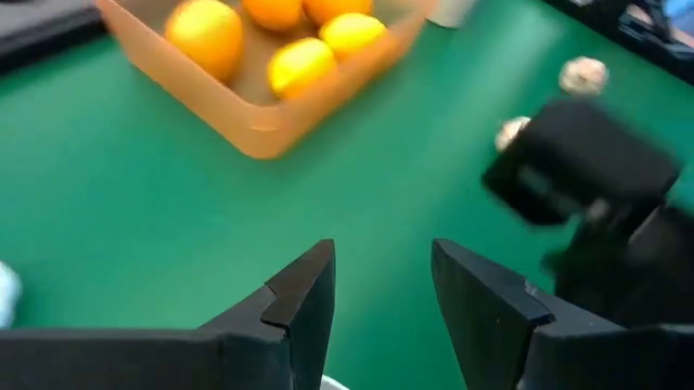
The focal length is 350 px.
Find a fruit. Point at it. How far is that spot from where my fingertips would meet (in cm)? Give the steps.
Where the fingertips would meet: at (382, 260), depth ≈ 11.0 cm
Fruit: at (301, 63), depth ≈ 28.7 cm
Forward = object depth - fingertip depth = 28.7 - 11.0 = 17.7 cm
Right of the fingertips ≈ -4.9 cm
Down from the fingertips ≈ -13.0 cm
Total distance = sqrt(forward^2 + right^2 + down^2) = sqrt(17.7^2 + (-4.9)^2 + (-13.0)^2) = 22.5 cm
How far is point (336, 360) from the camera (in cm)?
21.8
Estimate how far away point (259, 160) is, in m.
0.28
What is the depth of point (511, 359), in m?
0.06
